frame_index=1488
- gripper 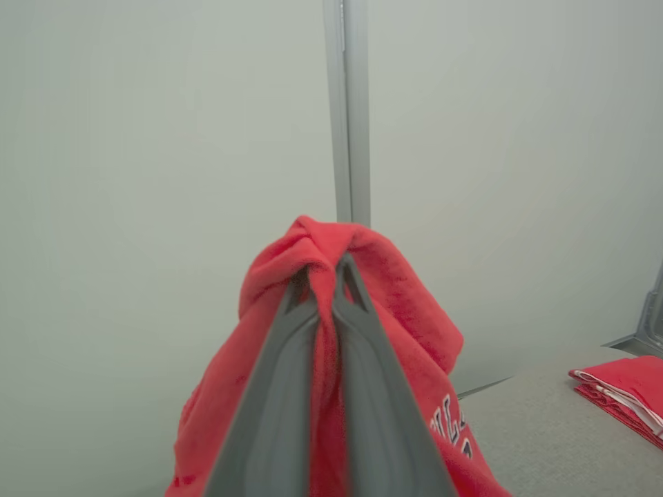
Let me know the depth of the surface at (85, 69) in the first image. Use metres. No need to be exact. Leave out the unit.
0.44
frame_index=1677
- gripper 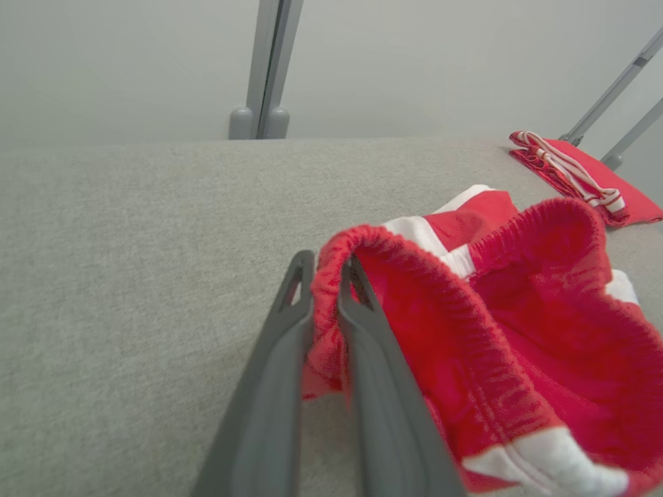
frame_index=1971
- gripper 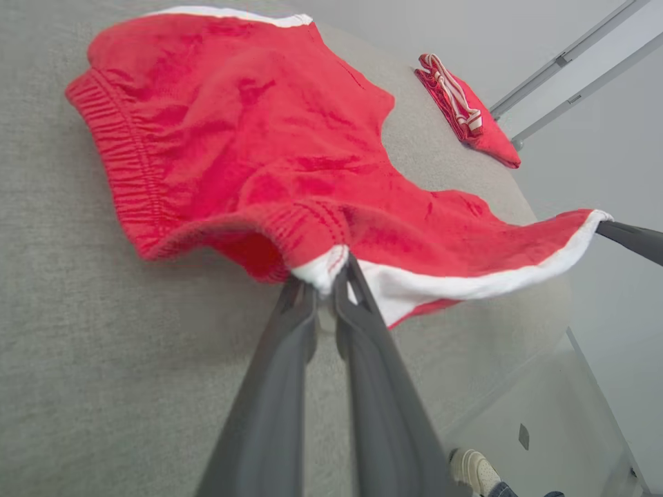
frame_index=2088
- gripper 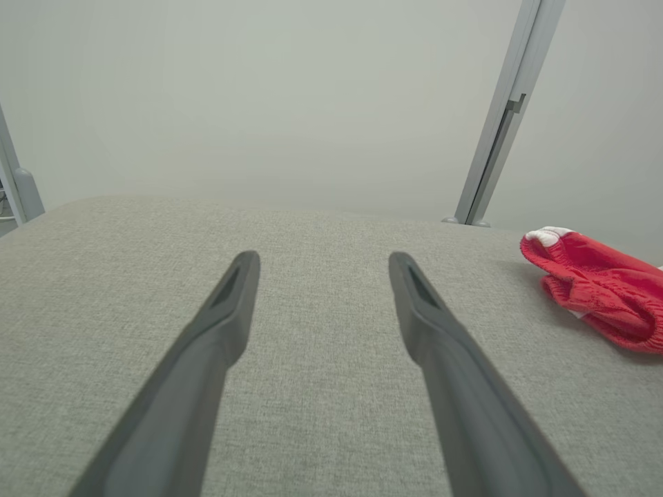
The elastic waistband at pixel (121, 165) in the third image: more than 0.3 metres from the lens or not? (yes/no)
no
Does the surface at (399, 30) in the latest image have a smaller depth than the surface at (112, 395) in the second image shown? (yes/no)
no
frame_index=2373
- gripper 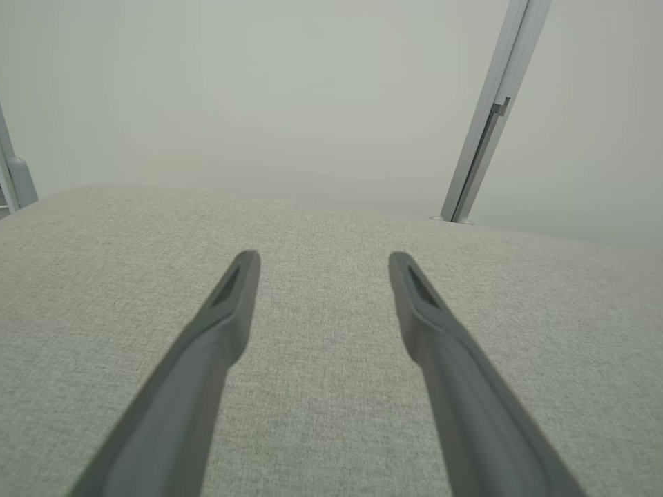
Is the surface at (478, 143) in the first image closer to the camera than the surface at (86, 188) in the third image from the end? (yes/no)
no
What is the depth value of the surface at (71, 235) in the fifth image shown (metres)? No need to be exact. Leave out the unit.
0.33
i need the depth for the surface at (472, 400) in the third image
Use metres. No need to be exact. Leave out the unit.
0.27
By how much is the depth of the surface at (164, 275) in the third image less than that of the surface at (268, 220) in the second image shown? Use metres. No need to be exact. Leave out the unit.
0.08
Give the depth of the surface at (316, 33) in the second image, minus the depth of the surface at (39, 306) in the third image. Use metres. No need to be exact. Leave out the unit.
0.40
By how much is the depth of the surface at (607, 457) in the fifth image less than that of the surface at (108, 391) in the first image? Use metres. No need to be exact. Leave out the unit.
0.41
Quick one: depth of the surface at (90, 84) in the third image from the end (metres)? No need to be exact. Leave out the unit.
0.16
